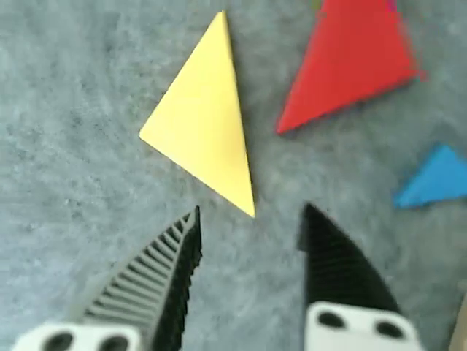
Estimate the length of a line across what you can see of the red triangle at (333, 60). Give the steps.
Actual size ≈ 3.7 cm
Opposite edges: (317, 19), (350, 102)
Size in the image = √((350 - 317)² + (102 - 19)²) = 89 px
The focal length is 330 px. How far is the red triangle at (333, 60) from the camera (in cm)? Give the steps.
Distance = focal length × actual size / size in the image = 330 × 3.7 / 89 = 13.7 cm
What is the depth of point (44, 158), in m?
0.15
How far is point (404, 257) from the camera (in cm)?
16.2
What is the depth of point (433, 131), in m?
0.15
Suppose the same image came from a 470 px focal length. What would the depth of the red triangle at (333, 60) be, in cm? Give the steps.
Distance = focal length × actual size / size in the image = 470 × 3.7 / 89 = 19.5 cm
